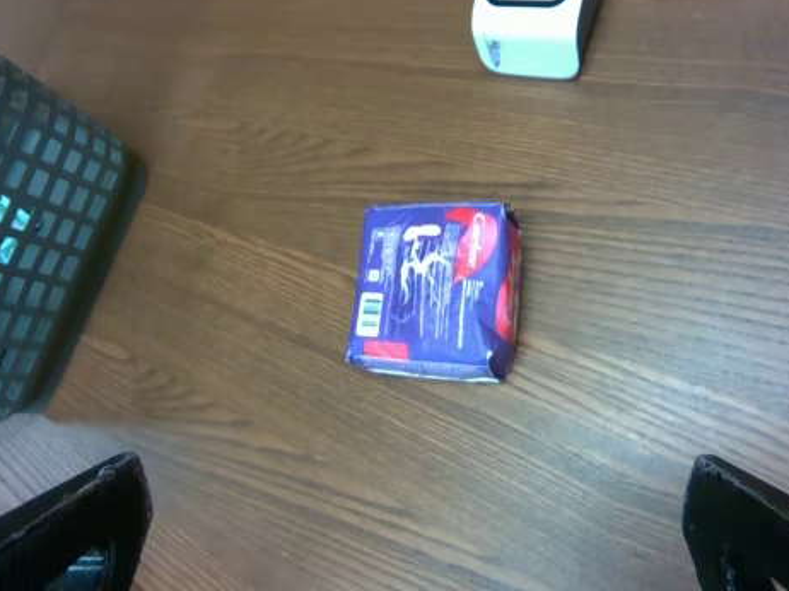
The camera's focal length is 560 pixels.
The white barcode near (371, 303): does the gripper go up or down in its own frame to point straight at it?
Down
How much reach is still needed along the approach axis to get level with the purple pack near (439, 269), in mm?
299 mm
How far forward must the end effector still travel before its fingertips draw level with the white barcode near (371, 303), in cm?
31 cm
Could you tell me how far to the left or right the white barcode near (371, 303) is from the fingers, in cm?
Left by 3 cm
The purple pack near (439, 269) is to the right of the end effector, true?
Yes
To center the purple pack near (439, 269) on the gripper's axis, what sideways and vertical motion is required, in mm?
Right by 17 mm, then down by 89 mm
